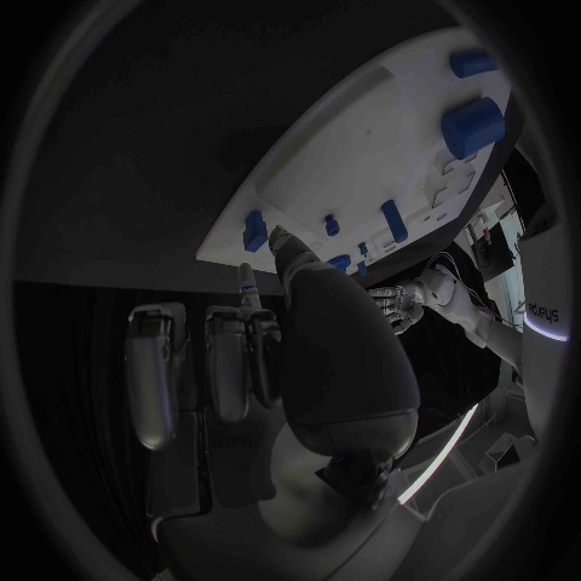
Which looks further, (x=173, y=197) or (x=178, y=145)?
(x=173, y=197)

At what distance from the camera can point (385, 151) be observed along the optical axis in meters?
0.09

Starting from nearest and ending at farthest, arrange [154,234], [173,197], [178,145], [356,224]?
[178,145], [173,197], [154,234], [356,224]

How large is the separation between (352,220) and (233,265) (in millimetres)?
169

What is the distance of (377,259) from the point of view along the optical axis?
0.39 metres

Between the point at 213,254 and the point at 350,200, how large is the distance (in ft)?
0.53

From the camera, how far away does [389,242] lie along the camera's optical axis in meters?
0.28

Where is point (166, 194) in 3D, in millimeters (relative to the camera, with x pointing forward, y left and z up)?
(101, 98, 63)

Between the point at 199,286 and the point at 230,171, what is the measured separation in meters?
0.19

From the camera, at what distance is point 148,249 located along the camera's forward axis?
5.57 inches

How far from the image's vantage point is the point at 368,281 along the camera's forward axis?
2.094 ft

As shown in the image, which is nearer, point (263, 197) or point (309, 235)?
point (263, 197)

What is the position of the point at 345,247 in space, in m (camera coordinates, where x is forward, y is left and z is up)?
(0.270, -0.103, 0.060)

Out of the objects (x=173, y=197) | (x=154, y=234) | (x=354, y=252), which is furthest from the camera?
(x=354, y=252)

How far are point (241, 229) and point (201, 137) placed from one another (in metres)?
0.09

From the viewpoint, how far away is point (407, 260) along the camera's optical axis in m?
0.51

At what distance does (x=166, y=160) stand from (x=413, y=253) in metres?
0.63

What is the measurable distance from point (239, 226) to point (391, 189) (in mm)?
161

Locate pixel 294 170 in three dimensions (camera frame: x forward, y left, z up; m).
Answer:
(0.099, -0.005, 0.066)

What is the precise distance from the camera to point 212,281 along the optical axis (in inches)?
9.97

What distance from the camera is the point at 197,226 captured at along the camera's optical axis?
0.474 ft

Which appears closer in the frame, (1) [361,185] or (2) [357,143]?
(2) [357,143]

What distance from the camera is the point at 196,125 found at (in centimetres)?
7.0
